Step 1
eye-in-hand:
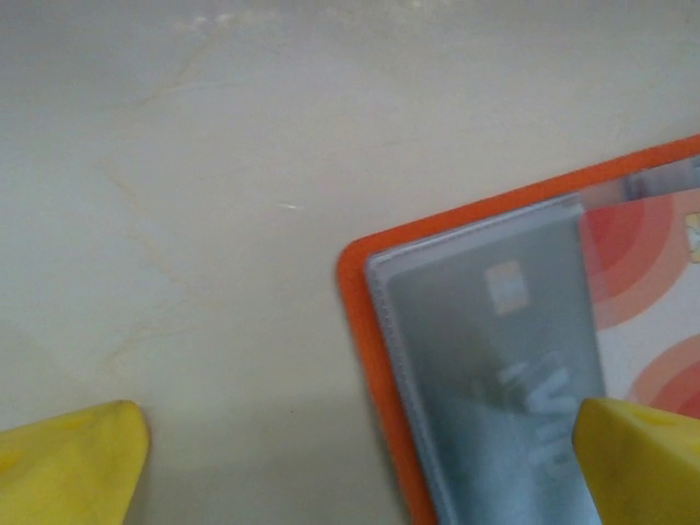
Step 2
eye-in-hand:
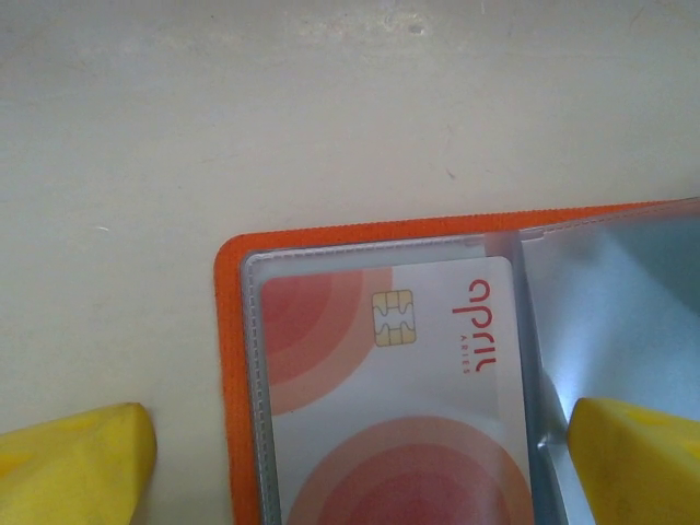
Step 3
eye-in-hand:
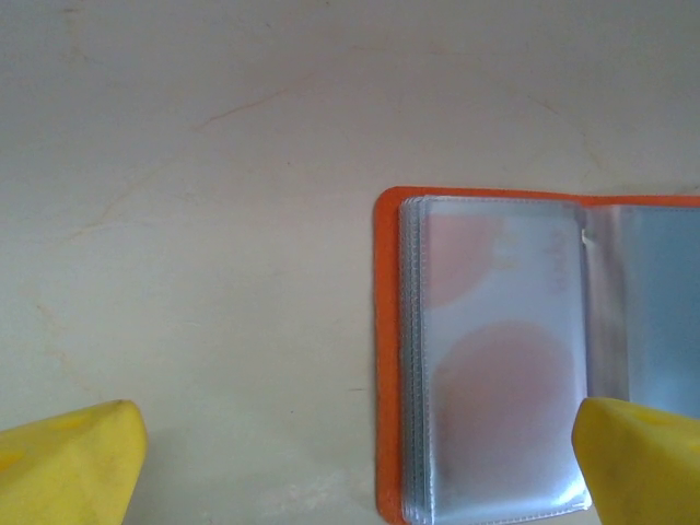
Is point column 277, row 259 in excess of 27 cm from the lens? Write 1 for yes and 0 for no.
0
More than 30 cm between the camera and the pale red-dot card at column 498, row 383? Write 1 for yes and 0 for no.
0
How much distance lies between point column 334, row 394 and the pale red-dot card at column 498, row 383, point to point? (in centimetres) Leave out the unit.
4.8
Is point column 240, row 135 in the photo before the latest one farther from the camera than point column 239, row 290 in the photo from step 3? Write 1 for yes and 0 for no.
0
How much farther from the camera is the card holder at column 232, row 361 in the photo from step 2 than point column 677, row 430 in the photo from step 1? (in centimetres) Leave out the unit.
2.1
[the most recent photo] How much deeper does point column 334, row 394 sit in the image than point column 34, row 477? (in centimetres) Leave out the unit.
6.0
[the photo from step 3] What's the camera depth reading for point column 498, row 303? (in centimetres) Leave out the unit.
13.0
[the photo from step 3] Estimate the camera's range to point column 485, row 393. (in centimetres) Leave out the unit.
12.5
